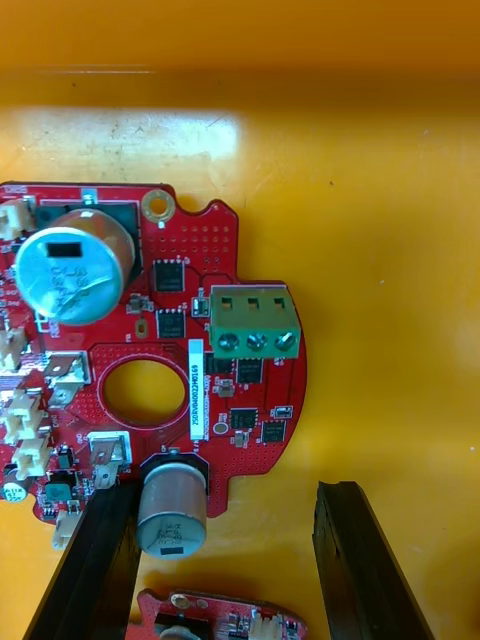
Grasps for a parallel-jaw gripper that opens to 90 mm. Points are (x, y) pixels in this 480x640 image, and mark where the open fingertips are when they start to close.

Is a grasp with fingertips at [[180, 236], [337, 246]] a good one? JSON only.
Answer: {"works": false, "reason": "misses"}

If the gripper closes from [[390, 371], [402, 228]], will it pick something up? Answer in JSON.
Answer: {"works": false, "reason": "misses"}

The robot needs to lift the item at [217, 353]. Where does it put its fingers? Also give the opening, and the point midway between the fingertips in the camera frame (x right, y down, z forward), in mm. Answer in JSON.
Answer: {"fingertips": [[175, 316], [320, 327]], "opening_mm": 31, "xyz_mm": [4, 2, 83]}

